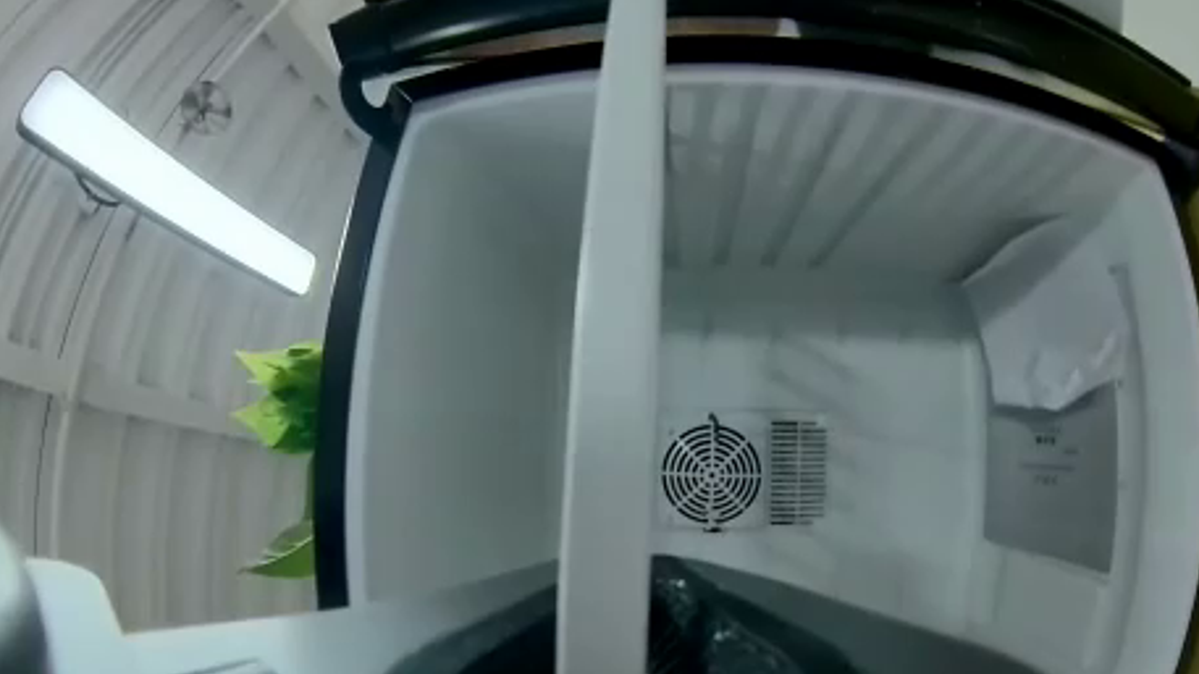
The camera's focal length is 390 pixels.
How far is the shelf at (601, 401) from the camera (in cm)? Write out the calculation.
Actual span: about 1.5 cm
Opposite edges: (570, 400), (656, 404)
Span in pixels = sqrt((656 - 570)^2 + (404 - 400)^2) = 86 px
Distance from the camera = focal length * actual span / span in pixels = 390 * 1.5 / 86 = 6.8 cm
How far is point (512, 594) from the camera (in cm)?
7.7
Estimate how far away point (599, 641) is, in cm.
6.3
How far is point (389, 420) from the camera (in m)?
0.155
